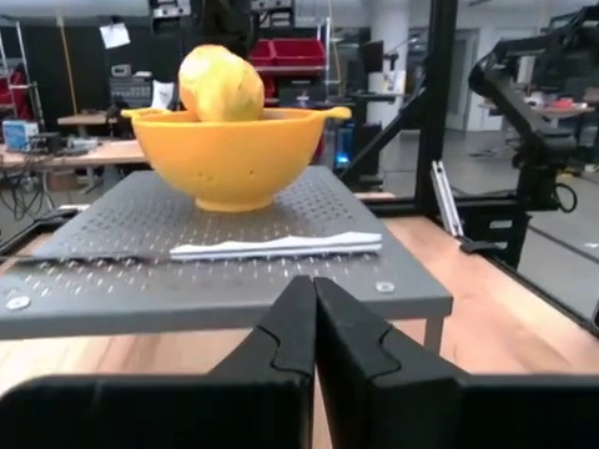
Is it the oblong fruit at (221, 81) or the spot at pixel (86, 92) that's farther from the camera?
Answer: My answer is the spot at pixel (86, 92).
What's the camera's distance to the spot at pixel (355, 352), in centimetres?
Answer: I'd say 7 cm.
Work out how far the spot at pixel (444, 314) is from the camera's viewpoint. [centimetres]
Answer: Approximately 19 cm.
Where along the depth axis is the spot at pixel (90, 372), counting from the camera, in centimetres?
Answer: 36 cm.
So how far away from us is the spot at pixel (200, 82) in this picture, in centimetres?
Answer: 26 cm or so.
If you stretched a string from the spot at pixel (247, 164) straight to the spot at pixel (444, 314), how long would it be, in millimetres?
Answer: It comes to 151 mm.
